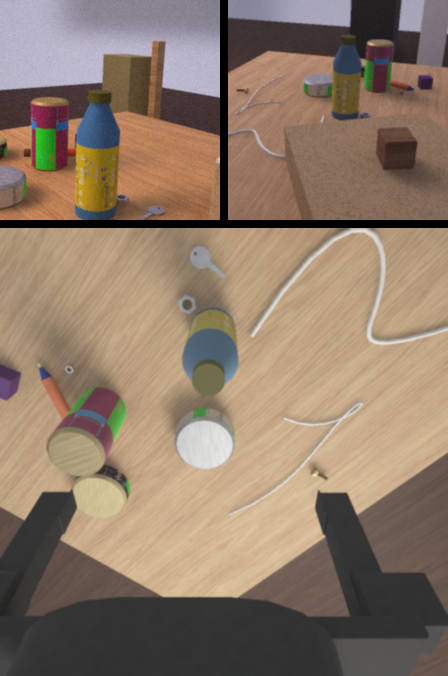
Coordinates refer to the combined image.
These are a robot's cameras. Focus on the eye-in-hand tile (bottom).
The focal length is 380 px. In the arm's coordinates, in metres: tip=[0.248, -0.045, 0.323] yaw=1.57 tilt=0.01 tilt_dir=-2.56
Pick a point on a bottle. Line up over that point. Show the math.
Bottle: pixel (210, 351)
Spot straight below the gripper: (215, 306)
Offset right in the image ≈ -0.001 m
Offset up in the image ≈ -0.012 m
Image right, in the arm's axes = (cos(yaw), sin(yaw)) = (cos(1.57), sin(1.57)) = (0.001, 1.000)
Image up, in the arm's axes = (-sin(yaw), cos(yaw)) = (-1.000, 0.001)
Move = offset right · image right + offset up · image up = -0.001 · (0.001, 1.000) + (-0.012) · (-1.000, 0.001) = (0.012, -0.001) m
Target = tip + move = (0.248, -0.045) + (0.012, -0.001) = (0.260, -0.046) m
Distance to move = √(0.012² + (-0.001)²) = 0.012 m
Lined up already (within 0.02 m)? 0.012 < 0.02, so yes
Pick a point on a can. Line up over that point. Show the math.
Can: pixel (205, 438)
Spot straight below the gripper: (215, 306)
Offset right in the image ≈ -0.014 m
Offset up in the image ≈ -0.166 m
Image right, in the arm's axes = (cos(yaw), sin(yaw)) = (cos(1.57), sin(1.57)) = (0.001, 1.000)
Image up, in the arm's axes = (-sin(yaw), cos(yaw)) = (-1.000, 0.001)
Move = offset right · image right + offset up · image up = -0.014 · (0.001, 1.000) + (-0.166) · (-1.000, 0.001) = (0.166, -0.014) m
Target = tip + move = (0.248, -0.045) + (0.166, -0.014) = (0.414, -0.059) m
Distance to move = √(0.166² + (-0.014)²) = 0.167 m
Lined up already (within 0.02 m)? 0.167 ≥ 0.02, so no
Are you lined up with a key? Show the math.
Key: pixel (204, 260)
Spot straight below the gripper: (215, 306)
Offset right in the image ≈ -0.012 m
Offset up in the image ≈ 0.050 m
Image right, in the arm's axes = (cos(yaw), sin(yaw)) = (cos(1.57), sin(1.57)) = (0.001, 1.000)
Image up, in the arm's axes = (-sin(yaw), cos(yaw)) = (-1.000, 0.001)
Move = offset right · image right + offset up · image up = -0.012 · (0.001, 1.000) + 0.050 · (-1.000, 0.001) = (-0.050, -0.012) m
Target = tip + move = (0.248, -0.045) + (-0.050, -0.012) = (0.198, -0.057) m
Distance to move = √((-0.050)² + (-0.012)²) = 0.051 m
Lined up (within 0.02 m)? 0.051 ≥ 0.02, so no
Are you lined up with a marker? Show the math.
Marker: pixel (53, 392)
Spot straight below the gripper: (215, 306)
Offset right in the image ≈ -0.215 m
Offset up in the image ≈ -0.108 m
Image right, in the arm's axes = (cos(yaw), sin(yaw)) = (cos(1.57), sin(1.57)) = (0.001, 1.000)
Image up, in the arm's axes = (-sin(yaw), cos(yaw)) = (-1.000, 0.001)
Move = offset right · image right + offset up · image up = -0.215 · (0.001, 1.000) + (-0.108) · (-1.000, 0.001) = (0.108, -0.215) m
Target = tip + move = (0.248, -0.045) + (0.108, -0.215) = (0.356, -0.260) m
Distance to move = √(0.108² + (-0.215)²) = 0.241 m
Lined up (within 0.02 m)? 0.241 ≥ 0.02, so no
